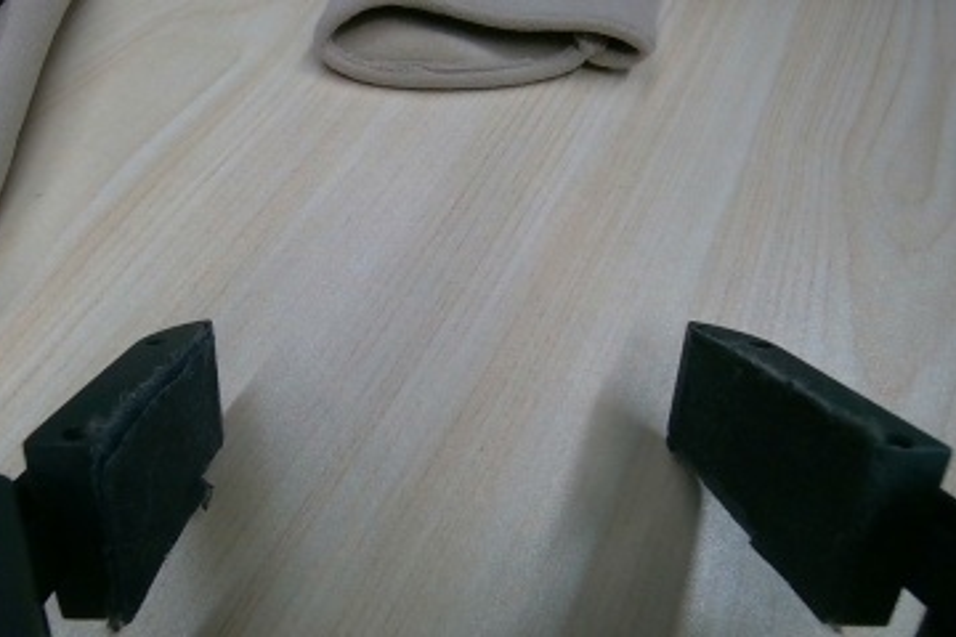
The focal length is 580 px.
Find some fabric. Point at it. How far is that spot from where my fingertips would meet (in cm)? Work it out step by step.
Where the fingertips would meet: at (445, 357), depth ≈ 11.4 cm
Fabric: at (394, 43), depth ≈ 15.3 cm
Forward = object depth − fingertip depth = 15.3 − 11.4 = 3.9 cm
Right of the fingertips ≈ -1.0 cm
Down from the fingertips ≈ -8.1 cm
Distance = √(forward² + right² + down²) = √(3.9² + (-1.0)² + (-8.1)²) = 9.0 cm
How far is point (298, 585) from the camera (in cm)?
9.2
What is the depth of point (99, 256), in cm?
12.1
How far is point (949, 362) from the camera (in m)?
0.11
